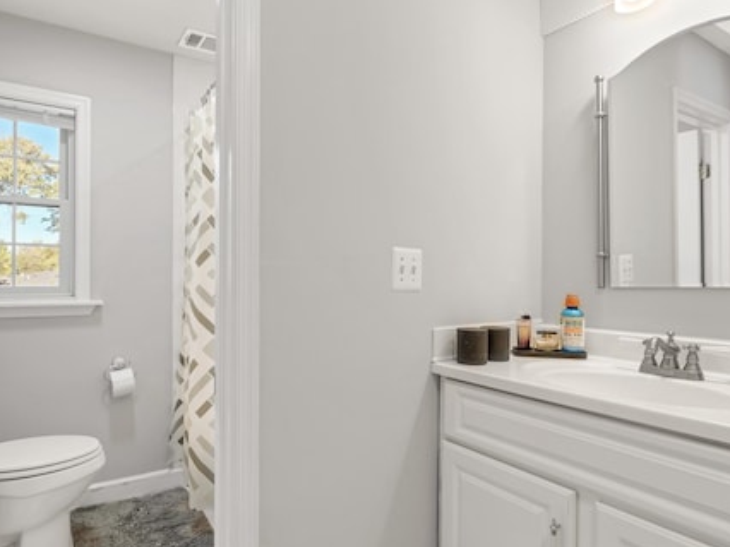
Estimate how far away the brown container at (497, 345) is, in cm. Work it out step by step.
Endpoints: (499, 325), (499, 361)
Real size: about 11.2 cm
Size in the image = 361 - 325 = 36 px
Focal length: about 480 px
Depth = focal length * real size / size in the image = 480 * 11.2 / 36 = 149.3 cm
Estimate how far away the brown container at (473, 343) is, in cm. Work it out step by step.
Endpoints: (471, 326), (471, 365)
Real size: about 11.3 cm
Size in the image = 365 - 326 = 39 px
Depth = focal length * real size / size in the image = 480 * 11.3 / 39 = 139.1 cm
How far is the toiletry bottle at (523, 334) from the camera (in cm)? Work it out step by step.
Endpoints: (523, 314), (523, 350)
Real size: about 12.0 cm
Size in the image = 350 - 314 = 36 px
Depth = focal length * real size / size in the image = 480 * 12.0 / 36 = 160.0 cm
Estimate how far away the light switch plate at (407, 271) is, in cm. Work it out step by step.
Endpoints: (407, 247), (407, 291)
Real size: about 12.7 cm
Size in the image = 291 - 247 = 44 px
Depth = focal length * real size / size in the image = 480 * 12.7 / 44 = 138.5 cm
